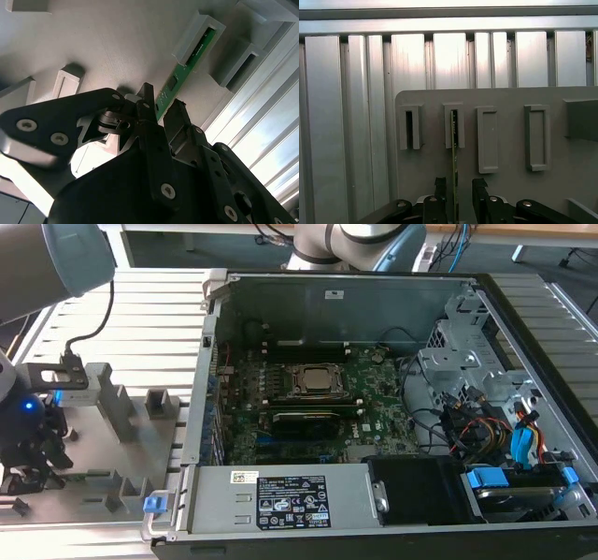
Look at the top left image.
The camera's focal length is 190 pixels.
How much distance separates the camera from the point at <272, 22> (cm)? About 14.1cm.
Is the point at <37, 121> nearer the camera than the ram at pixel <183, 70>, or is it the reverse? The point at <37, 121>.
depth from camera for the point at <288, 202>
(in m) About 0.244m.
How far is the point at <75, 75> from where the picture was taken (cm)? About 15.2cm.
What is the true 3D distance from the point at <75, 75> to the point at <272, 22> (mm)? About 161mm.
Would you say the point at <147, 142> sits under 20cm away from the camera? Yes.
